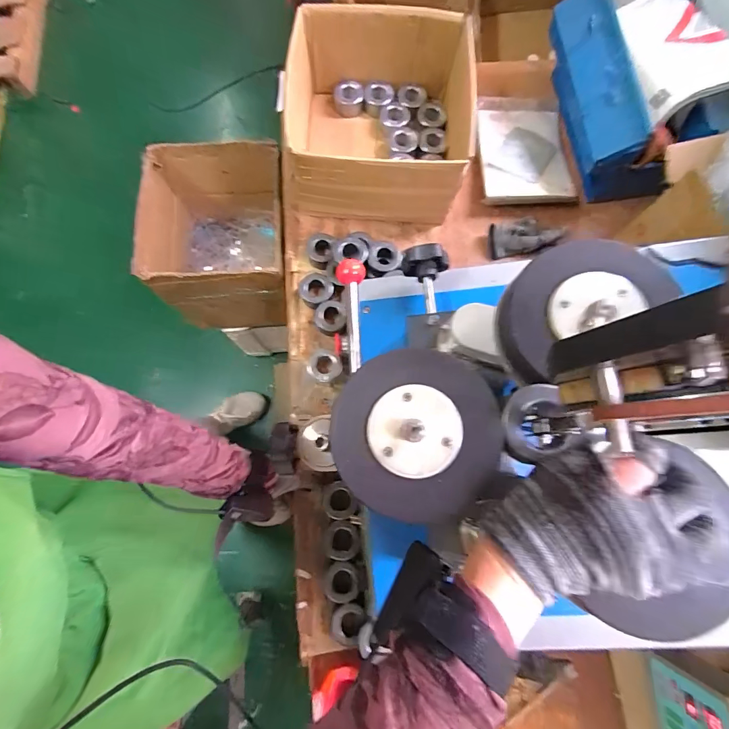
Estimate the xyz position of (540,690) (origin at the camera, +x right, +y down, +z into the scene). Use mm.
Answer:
(285, 528, 626)

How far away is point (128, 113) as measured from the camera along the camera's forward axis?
166.1 cm

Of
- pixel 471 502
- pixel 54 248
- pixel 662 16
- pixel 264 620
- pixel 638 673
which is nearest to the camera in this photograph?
pixel 471 502

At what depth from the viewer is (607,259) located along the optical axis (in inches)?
12.13

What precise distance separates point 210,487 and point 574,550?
0.41 m

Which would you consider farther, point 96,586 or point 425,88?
point 425,88

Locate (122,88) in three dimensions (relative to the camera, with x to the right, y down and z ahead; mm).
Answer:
(-1038, -1183, 1657)

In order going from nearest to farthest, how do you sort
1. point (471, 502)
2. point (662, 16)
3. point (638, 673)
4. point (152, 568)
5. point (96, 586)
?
1. point (471, 502)
2. point (96, 586)
3. point (152, 568)
4. point (638, 673)
5. point (662, 16)

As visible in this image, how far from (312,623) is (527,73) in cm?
120.2

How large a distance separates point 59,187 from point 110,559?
1.78m

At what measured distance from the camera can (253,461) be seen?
0.55 m

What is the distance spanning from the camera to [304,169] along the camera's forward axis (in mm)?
661

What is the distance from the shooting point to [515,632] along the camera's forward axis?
0.24 metres

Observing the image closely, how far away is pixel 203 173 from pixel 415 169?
1.811ft

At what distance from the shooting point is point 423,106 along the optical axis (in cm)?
82.2

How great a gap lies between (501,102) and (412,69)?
0.23m

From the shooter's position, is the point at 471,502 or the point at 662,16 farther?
the point at 662,16

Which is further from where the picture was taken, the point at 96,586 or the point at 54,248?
the point at 54,248

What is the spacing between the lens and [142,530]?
522 millimetres

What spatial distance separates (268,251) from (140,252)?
33.1 cm

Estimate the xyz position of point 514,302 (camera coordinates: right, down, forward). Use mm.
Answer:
(121, -50, 311)

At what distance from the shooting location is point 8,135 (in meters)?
1.54

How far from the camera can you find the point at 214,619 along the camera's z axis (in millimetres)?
712
